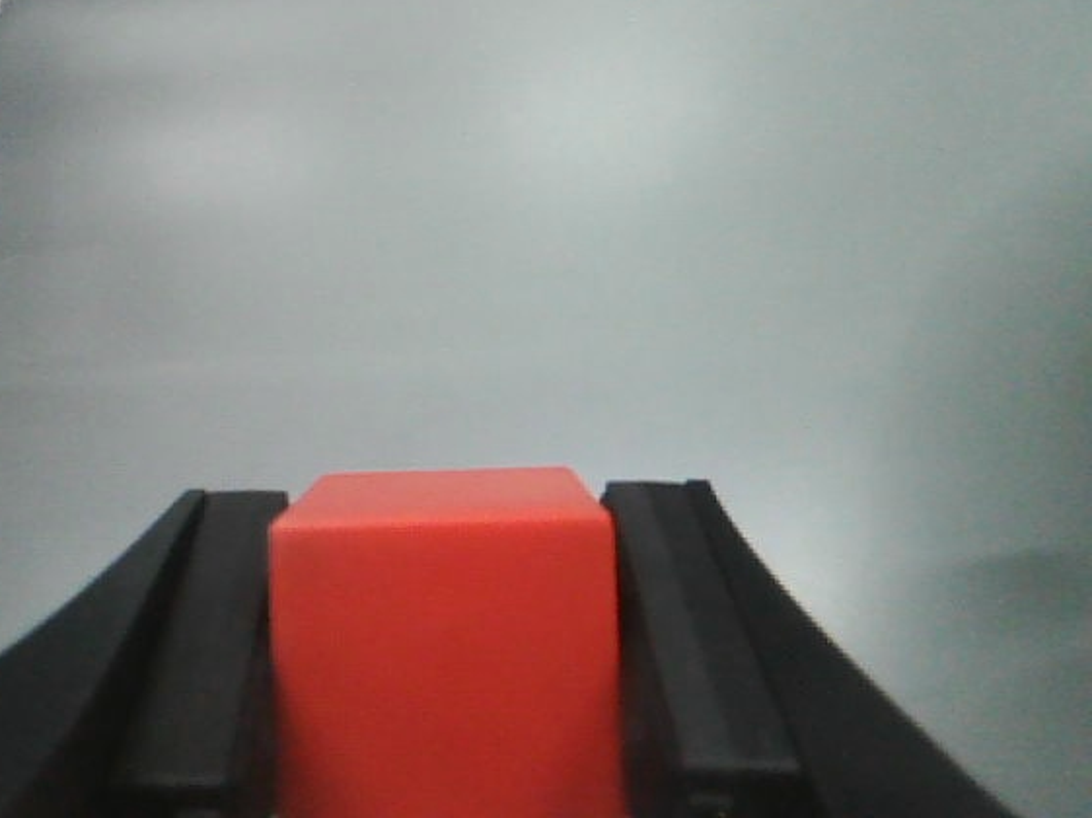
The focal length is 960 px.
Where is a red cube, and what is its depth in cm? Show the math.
Pixel: (444, 598)
Edges: (273, 651), (616, 642)
Size in pixels = √((616 - 273)² + (651 - 642)²) = 343 px
Actual size ≈ 3.2 cm
Depth = focal length × actual size / size in pixels = 960 × 3.2 / 343 = 9.0 cm
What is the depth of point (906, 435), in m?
1.222
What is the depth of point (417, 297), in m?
1.314
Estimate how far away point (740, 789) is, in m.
0.069
